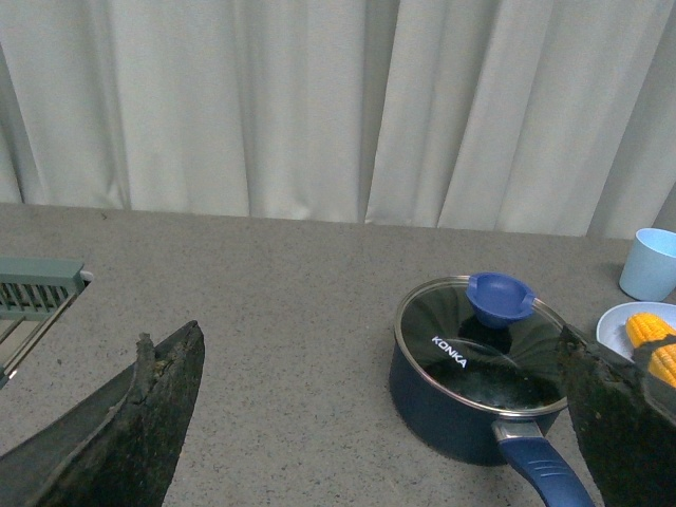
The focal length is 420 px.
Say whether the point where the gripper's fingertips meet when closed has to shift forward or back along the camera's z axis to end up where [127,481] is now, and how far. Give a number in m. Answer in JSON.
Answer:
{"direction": "back", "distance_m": 0.032}

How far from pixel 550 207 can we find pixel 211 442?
24.60 inches

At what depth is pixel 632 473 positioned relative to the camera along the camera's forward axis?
2.99 inches

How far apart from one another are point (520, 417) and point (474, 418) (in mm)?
33

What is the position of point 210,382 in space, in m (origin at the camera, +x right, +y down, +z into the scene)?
(-0.128, 0.124, 0.424)

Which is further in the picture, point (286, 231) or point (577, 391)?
point (286, 231)

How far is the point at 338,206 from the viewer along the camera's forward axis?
0.701m

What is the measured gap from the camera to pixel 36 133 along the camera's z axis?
2.094 feet

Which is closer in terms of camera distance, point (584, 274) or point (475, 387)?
point (475, 387)

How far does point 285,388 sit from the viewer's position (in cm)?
42.5

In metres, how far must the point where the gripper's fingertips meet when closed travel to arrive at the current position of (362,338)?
0.397

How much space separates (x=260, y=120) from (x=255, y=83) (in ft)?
0.175

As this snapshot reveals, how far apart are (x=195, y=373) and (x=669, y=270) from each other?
65.4 centimetres

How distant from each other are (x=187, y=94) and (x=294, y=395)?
0.454 meters

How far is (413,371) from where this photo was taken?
13.82 inches

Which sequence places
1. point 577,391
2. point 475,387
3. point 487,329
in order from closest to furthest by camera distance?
point 577,391 < point 475,387 < point 487,329

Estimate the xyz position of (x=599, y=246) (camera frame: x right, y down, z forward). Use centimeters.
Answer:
(44.4, -2.3, 71.0)

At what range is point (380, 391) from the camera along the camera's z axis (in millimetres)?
429

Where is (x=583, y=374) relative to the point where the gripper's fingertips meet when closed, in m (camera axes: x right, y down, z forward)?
(0.041, 0.005, -0.014)

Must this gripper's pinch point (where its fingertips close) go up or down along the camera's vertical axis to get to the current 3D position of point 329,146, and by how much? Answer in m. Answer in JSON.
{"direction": "up", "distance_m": 0.192}

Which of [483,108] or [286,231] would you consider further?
[286,231]

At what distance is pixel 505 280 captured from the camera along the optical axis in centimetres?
37.7

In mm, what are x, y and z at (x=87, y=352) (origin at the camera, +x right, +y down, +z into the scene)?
(-273, 100, 456)

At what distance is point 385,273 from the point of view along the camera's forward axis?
23.80 inches

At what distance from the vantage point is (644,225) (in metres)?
0.723

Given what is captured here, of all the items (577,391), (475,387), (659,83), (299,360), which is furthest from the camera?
(659,83)

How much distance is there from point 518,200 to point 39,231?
76.6 cm
